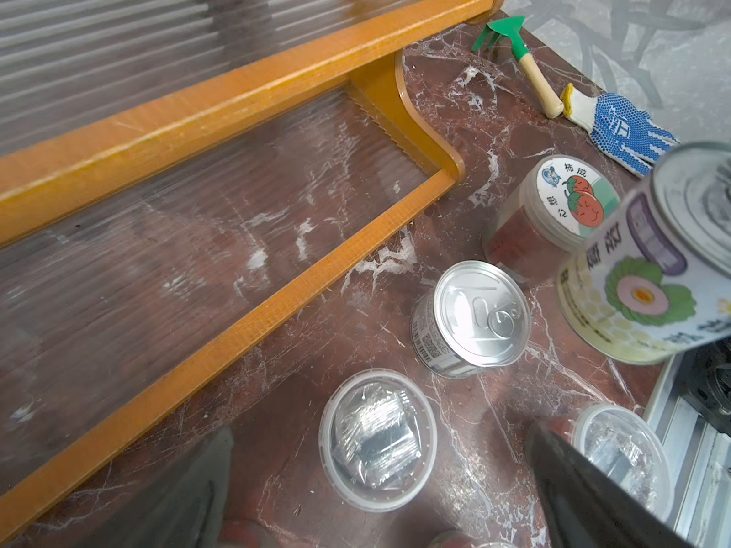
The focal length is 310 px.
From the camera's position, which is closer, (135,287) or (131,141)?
(131,141)

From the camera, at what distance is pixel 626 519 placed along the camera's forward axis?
0.058 meters

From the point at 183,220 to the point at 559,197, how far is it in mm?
317

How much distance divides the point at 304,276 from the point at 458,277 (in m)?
0.120

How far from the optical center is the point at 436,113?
0.382m

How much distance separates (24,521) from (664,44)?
2.689 feet

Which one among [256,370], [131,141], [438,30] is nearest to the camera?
[131,141]

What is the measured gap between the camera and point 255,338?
22.5cm

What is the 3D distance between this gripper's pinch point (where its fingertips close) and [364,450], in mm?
91

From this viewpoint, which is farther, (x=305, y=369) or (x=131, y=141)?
(x=305, y=369)

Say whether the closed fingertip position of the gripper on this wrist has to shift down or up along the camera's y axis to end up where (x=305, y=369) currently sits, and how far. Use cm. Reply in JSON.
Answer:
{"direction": "down", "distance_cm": 2.0}

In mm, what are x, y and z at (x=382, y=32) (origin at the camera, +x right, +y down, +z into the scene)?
(9, -120, 161)

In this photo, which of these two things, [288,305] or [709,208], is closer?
[709,208]

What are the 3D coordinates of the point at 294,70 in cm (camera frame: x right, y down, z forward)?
(-3.1, -8.5, 13.9)

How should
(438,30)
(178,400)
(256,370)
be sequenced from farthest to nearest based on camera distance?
(256,370)
(178,400)
(438,30)

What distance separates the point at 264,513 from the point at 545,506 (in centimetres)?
18.9

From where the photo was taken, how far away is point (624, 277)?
13.6 centimetres

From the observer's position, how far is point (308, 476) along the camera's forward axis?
217 millimetres

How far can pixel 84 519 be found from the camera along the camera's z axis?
0.194 metres

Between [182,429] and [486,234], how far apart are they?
0.299 metres

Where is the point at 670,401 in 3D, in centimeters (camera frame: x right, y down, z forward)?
(29.2, 11.4, 28.0)

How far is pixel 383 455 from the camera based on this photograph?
176 mm

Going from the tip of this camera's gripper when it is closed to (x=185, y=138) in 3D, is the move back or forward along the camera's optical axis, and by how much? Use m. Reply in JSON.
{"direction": "forward", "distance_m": 0.025}

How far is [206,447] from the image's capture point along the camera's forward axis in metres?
0.086

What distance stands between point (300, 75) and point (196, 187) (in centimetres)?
19.7

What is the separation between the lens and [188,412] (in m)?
0.222

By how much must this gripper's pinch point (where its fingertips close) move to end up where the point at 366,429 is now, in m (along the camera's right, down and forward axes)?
(-0.003, 0.035, 0.084)
